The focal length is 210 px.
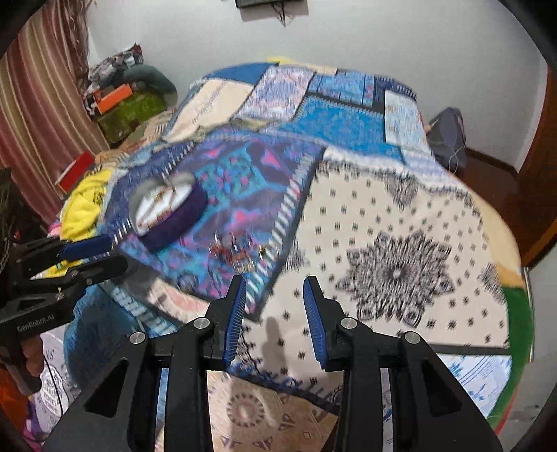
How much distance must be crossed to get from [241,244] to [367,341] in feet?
0.559

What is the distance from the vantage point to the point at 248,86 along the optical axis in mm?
573

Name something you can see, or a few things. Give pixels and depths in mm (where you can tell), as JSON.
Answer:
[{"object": "bed", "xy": [400, 243], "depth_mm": 182}, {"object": "box", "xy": [167, 209], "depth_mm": 223}, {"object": "loose jewelry", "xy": [237, 254], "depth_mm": 215}, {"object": "dark bag", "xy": [449, 136]}]

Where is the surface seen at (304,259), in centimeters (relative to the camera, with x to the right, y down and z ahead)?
(3.2, 2.8, 20.8)

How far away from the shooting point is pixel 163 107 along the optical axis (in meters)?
1.448

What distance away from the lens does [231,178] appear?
10.11 inches

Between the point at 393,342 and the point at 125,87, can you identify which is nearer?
the point at 393,342

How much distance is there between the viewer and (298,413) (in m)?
0.118

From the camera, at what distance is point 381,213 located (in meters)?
0.211

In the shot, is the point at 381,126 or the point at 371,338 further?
the point at 381,126

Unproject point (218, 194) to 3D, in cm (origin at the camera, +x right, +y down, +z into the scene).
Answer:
(-6.4, -4.2, 25.1)

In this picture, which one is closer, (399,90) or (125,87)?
(399,90)

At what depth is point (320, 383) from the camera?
0.124m

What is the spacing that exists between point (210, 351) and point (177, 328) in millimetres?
131

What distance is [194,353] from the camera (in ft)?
0.193

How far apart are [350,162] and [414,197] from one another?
0.308ft

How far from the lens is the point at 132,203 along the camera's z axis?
0.235 m

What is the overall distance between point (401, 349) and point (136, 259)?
25.6 cm
